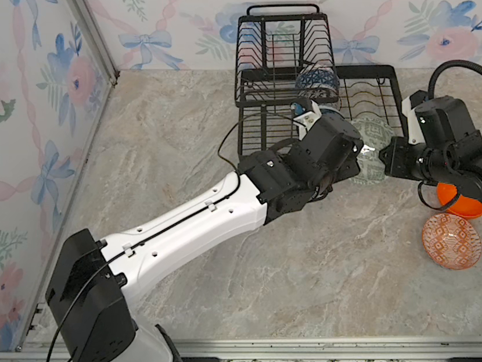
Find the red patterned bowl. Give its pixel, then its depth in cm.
(451, 241), 90.4 cm
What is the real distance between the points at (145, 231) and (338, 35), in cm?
83.1
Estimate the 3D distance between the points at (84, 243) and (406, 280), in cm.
64.5
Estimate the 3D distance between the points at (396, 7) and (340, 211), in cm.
52.8
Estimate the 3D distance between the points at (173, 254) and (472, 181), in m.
0.364
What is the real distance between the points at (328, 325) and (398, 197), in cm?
31.7
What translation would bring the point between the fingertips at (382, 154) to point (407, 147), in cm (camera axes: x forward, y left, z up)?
-9.9, -2.0, 2.0
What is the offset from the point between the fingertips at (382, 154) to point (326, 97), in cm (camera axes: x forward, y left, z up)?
4.7, 9.9, 10.7
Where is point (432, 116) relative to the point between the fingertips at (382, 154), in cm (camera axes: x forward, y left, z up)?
-20.4, -2.7, 7.0
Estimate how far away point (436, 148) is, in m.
0.607
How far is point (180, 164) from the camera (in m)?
1.039
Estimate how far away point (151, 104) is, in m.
1.156
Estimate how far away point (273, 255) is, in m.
0.899
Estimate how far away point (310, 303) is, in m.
0.843
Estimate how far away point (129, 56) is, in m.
1.219
